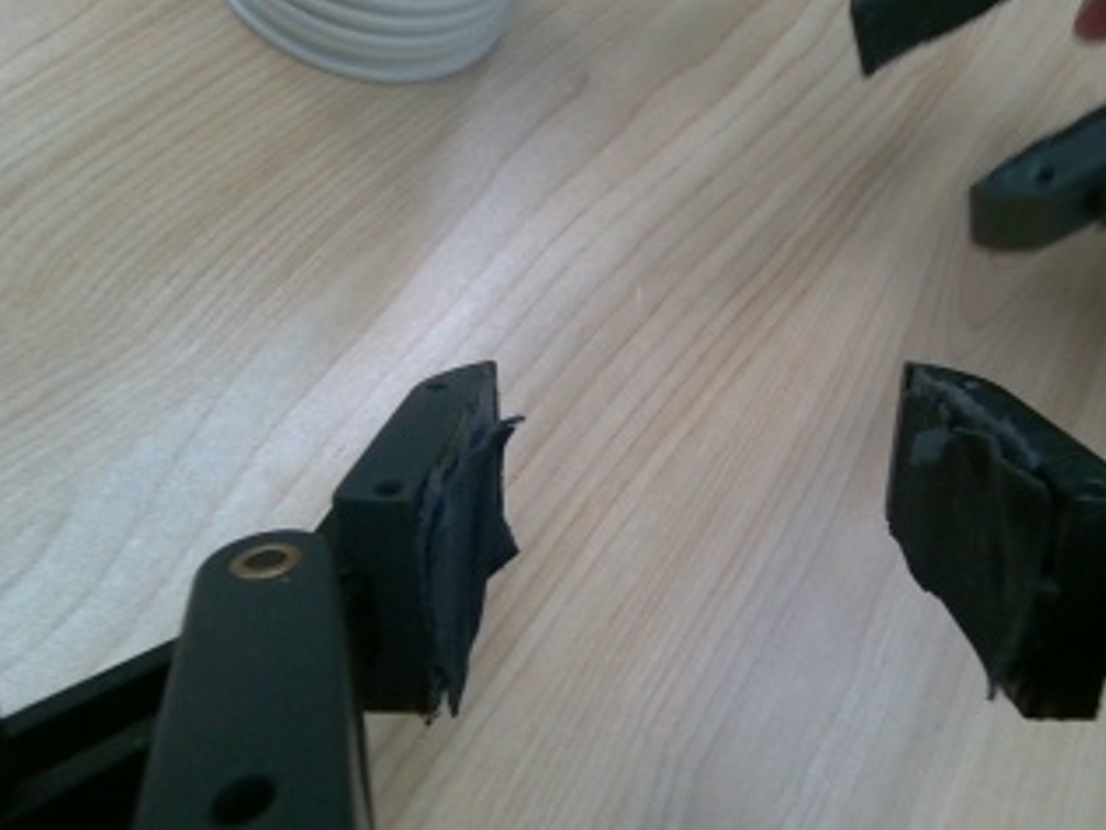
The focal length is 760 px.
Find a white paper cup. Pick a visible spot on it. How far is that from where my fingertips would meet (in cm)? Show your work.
Where the fingertips would meet: at (691, 453), depth ≈ 11.2 cm
White paper cup: at (372, 33), depth ≈ 16.5 cm
Ahead = object depth - fingertip depth = 16.5 - 11.2 = 5.3 cm
Right of the fingertips ≈ -6.5 cm
Down from the fingertips ≈ -8.9 cm
Straight-line distance = √(ahead² + right² + down²) = √(5.3² + (-6.5)² + (-8.9)²) = 12.2 cm
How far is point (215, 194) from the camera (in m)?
0.154
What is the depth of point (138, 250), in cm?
14.5
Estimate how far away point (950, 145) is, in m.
0.254
